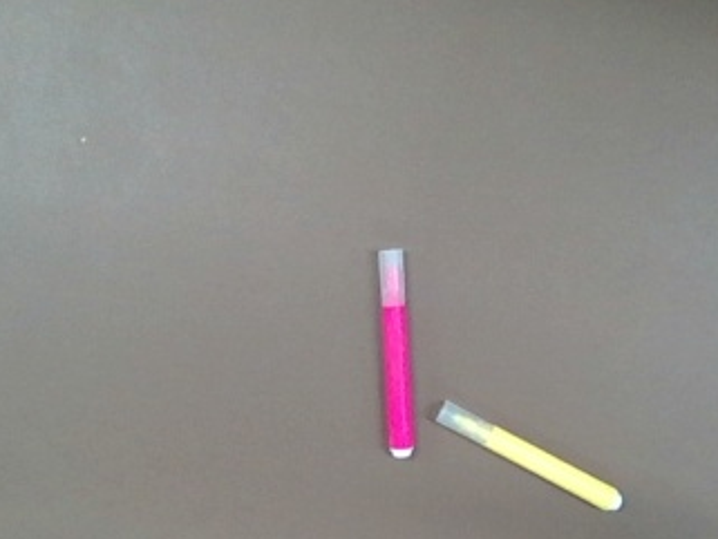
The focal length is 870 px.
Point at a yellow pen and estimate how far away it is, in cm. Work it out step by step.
Location: (531, 457)
Edge pixels: (440, 409), (621, 506)
Apparent size = sqrt((621 - 440)^2 + (506 - 409)^2) = 205 px
Physical size: about 13.6 cm
Depth = focal length * physical size / apparent size = 870 * 13.6 / 205 = 57.7 cm
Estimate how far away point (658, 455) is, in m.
0.566
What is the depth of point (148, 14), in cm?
53.1
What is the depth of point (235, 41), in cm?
53.3
